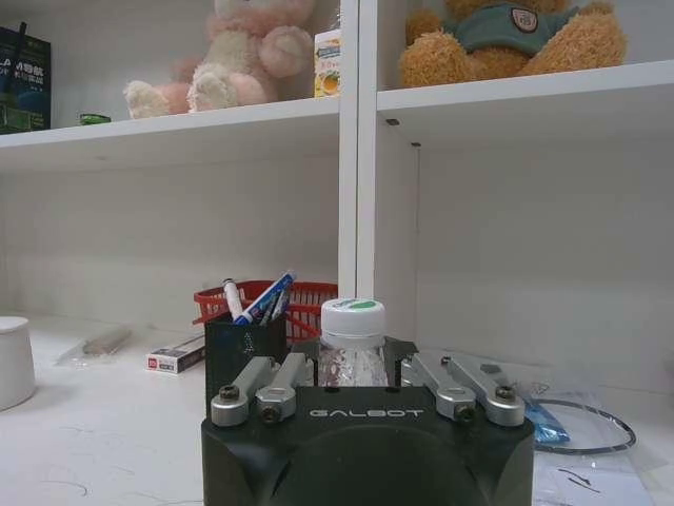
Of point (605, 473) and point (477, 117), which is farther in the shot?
point (477, 117)

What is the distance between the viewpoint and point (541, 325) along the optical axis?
575 mm

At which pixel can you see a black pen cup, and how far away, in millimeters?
[244,350], 440 millimeters

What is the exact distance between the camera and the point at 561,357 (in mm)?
569

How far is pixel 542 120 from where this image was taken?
0.430m

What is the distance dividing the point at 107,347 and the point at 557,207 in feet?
2.357

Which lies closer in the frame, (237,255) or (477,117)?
(477,117)

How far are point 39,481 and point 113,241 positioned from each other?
0.607 meters

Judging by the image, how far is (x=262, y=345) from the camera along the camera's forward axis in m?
0.436

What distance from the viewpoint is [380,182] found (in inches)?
16.61

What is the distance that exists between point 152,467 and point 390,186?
1.184ft

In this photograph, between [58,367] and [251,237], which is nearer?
[58,367]

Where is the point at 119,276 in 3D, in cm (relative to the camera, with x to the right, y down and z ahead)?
(-44.8, 4.3, 86.6)

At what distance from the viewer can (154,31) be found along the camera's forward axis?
78.3 centimetres

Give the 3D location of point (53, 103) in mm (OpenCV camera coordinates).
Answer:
(-617, -337, 903)

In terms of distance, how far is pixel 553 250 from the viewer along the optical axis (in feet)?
1.844

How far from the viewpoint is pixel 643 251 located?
0.523m

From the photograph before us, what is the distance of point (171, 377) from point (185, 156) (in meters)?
0.352
